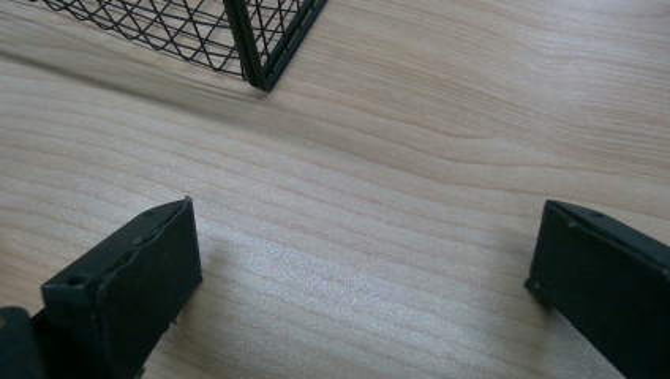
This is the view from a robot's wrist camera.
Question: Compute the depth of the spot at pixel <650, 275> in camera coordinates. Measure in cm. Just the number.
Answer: 5.7

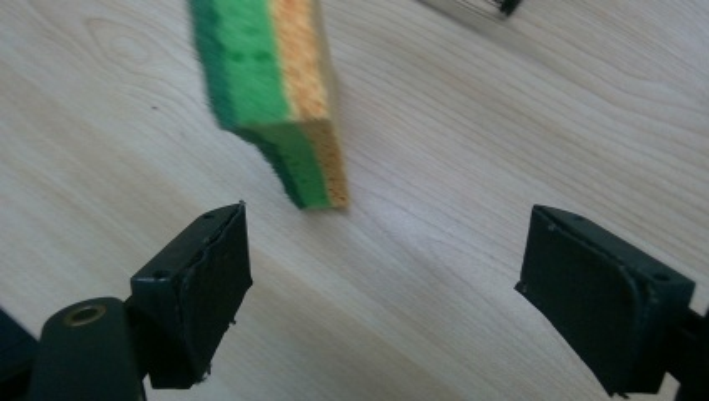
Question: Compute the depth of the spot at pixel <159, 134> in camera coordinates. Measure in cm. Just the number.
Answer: 18.1

